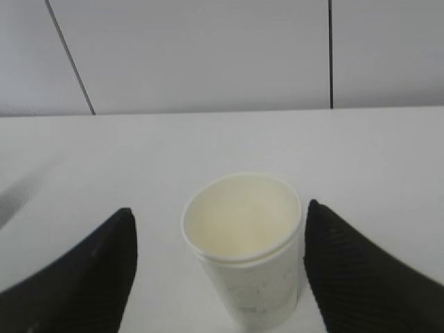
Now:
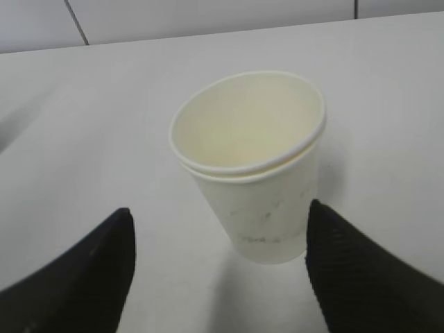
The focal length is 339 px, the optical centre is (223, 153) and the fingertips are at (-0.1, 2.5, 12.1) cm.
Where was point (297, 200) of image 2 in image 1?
[281, 280]
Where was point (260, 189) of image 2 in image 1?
[253, 272]
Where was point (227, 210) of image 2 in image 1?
[226, 287]
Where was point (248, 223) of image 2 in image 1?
[243, 297]
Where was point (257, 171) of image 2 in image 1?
[251, 260]
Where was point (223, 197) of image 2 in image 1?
[224, 277]
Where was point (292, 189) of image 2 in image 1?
[277, 270]
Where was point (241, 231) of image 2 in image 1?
[236, 303]
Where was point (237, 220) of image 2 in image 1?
[234, 295]
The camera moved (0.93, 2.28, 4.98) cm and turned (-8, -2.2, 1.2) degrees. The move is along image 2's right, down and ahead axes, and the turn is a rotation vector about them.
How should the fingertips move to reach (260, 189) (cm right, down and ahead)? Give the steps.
Same point in image 1: (253, 272)
Lens distortion: small
Corrected for the turn = (253, 272) rotated by (8, 2.2, -1.2) degrees = (267, 221)
Disparity in y = 221 - 189 = 32 px
Pixels from centre = 221 - 153 = 68 px
Depth = (focal length * move down - pixels from centre * move ahead) / disparity = (339 * 2.28 - 68 * 4.98) / 32 = (772.92 - 338.64) / 32 = 434.28 / 32 = 13.6 cm
Right of the camera = (x - centre x) * depth / focal length = (260 - 223) * 13.6 / 339 = 1.5 cm
Down from the camera = (y - centre y) * depth / focal length = (189 - 153) * 13.6 / 339 = 1.4 cm
From the fingertips = (right, down, depth) - fingertips = (1.5, 1.4, 13.6) - (-0.1, 2.5, 12.1) = (1.6, -1.1, 1.5) cm
Would closing now pinch that exact spot? no
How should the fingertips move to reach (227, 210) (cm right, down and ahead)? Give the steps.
Same point in image 1: (226, 287)
Lens distortion: small, but the shift is too small to rely on once the turn is undone
Estimated depth: about 16.1 cm
Right of the camera = (x - centre x) * depth / focal length = (227 - 223) * 16.1 / 339 = 0.2 cm
Down from the camera = (y - centre y) * depth / focal length = (210 - 153) * 16.1 / 339 = 2.7 cm
From the fingertips = (right, down, depth) - fingertips = (0.2, 2.7, 16.1) - (-0.1, 2.5, 12.1) = (0.3, 0.2, 4.0) cm
Would closing now pinch that exact spot? no
